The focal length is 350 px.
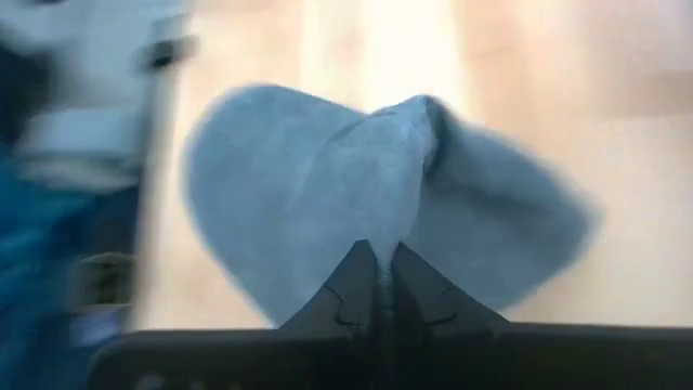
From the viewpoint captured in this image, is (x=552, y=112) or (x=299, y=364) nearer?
(x=299, y=364)

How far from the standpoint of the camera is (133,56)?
41.1 centimetres

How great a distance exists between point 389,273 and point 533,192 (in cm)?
16.0

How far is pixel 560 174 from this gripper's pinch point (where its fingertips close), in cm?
18.0

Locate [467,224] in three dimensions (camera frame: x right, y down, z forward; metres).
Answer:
(0.074, 0.017, 0.211)

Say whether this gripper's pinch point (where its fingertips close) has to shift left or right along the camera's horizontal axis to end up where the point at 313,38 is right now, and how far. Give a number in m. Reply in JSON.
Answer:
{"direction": "left", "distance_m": 0.040}

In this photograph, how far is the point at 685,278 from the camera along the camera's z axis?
0.193 metres

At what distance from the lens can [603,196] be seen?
8.51 inches

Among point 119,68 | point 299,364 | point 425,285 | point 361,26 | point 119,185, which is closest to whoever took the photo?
point 299,364

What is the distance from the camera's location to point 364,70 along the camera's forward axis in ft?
0.982

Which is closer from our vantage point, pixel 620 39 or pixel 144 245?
pixel 620 39

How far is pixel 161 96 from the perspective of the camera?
37.7cm

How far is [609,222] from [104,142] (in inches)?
18.37

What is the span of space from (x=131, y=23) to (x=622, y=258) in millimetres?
551

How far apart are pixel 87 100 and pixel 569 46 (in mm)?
500

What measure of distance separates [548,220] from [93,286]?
0.335 m

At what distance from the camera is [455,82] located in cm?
26.9

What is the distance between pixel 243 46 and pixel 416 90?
0.191 m

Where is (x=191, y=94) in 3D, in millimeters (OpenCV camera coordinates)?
(-159, -105, 362)

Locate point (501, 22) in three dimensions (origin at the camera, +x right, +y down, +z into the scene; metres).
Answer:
(0.122, -0.135, 0.269)

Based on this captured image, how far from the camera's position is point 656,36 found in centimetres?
23.0

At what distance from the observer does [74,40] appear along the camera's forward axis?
18.29 inches

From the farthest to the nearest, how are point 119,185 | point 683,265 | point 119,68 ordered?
1. point 119,68
2. point 119,185
3. point 683,265

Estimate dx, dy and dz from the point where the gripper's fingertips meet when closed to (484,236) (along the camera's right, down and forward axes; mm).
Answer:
(74, 6, 102)

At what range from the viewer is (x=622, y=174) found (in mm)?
216

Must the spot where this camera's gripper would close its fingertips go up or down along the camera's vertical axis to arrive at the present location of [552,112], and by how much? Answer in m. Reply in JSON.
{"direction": "up", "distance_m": 0.076}
